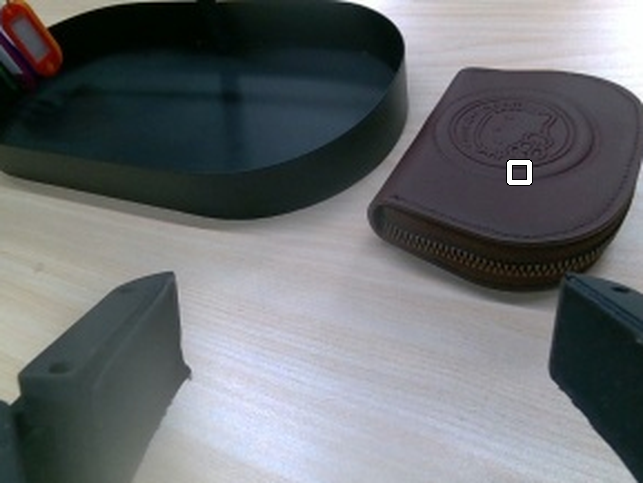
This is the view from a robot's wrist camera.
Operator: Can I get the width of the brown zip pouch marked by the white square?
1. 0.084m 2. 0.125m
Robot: 1. 0.084m
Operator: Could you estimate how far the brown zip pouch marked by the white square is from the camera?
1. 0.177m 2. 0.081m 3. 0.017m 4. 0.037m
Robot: 1. 0.177m
